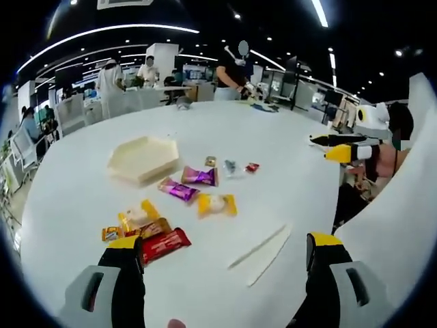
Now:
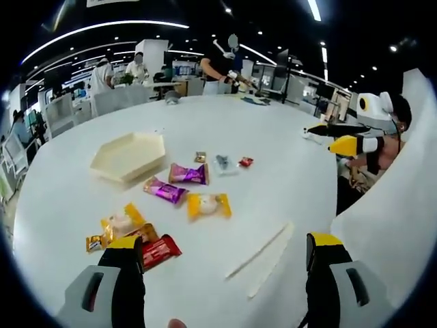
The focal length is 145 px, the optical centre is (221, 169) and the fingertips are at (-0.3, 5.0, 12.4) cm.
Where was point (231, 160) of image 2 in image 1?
[238, 165]
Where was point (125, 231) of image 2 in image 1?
[141, 223]
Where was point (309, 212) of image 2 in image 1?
[309, 214]
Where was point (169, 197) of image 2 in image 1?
[182, 196]
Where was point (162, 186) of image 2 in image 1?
[175, 186]
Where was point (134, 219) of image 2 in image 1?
[150, 213]
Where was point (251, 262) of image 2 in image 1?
[251, 254]
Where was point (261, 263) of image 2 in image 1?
[260, 256]
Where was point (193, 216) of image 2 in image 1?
[203, 213]
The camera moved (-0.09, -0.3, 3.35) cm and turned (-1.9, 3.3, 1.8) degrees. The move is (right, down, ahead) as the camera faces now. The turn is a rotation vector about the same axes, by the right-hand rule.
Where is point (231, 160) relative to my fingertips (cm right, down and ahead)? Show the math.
In image 1: (238, 165)
Lens distortion: small
Corrected for the turn = (238, 165) rotated by (1.9, -3.3, -1.8) degrees = (229, 160)
Disparity in x = 229 - 231 = -2 px, too small to triangulate
Depth ≈ 35.8 cm
Right of the camera ≈ 2.3 cm
Down from the camera ≈ -2.2 cm
From the fingertips = (right, down, depth) - fingertips = (2.3, -2.2, 35.8) - (-0.3, 5.0, 12.4) = (2.6, -7.2, 23.4) cm
Between the fingers? no
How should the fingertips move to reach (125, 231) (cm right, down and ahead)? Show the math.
In image 1: (141, 223)
Lens distortion: too large to triangulate
Depth ≈ 16.5 cm
Right of the camera ≈ -14.4 cm
Down from the camera ≈ 9.2 cm
From the fingertips = (right, down, depth) - fingertips = (-14.4, 9.2, 16.5) - (-0.3, 5.0, 12.4) = (-14.1, 4.2, 4.1) cm
Between the fingers? no
